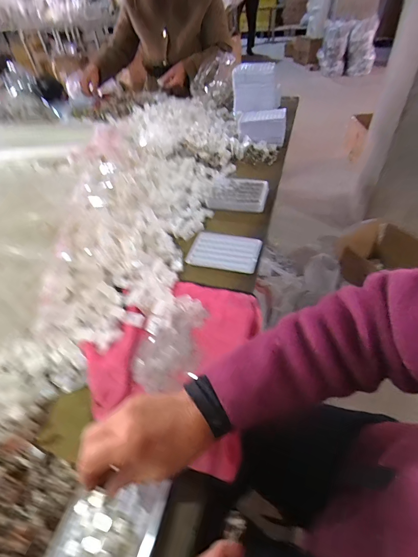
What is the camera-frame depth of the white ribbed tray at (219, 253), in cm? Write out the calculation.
Edge pixels: (190, 247), (258, 258)
Real size parallel to the image plane ≈ 13.7 cm
Size in pixels = √((258 − 190)² + (258 − 247)²) = 69 px
Focal length ≈ 300 px
Depth = focal length × real size ÷ size in pixels = 300 × 13.7 ÷ 69 = 59.6 cm
